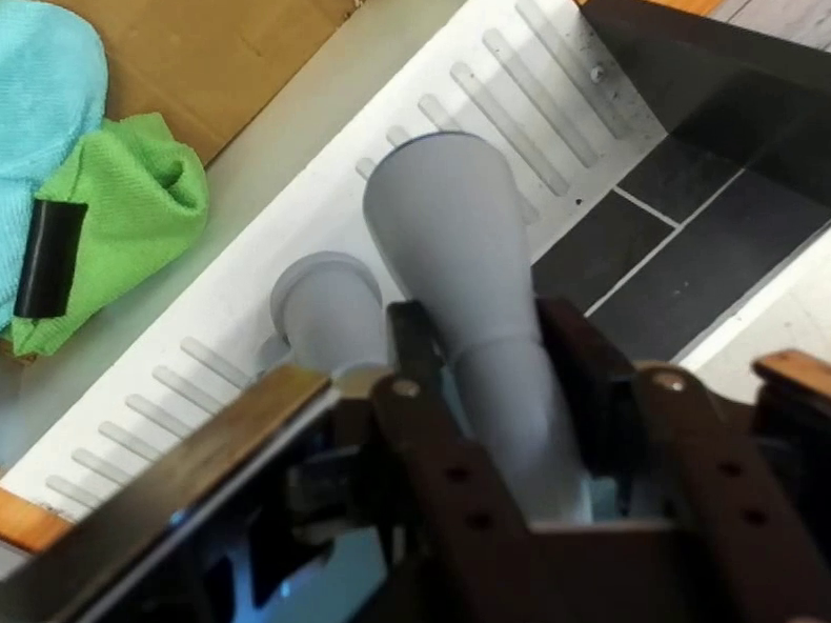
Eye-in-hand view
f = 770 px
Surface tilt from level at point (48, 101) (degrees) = 45°
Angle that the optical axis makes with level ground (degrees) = 59°
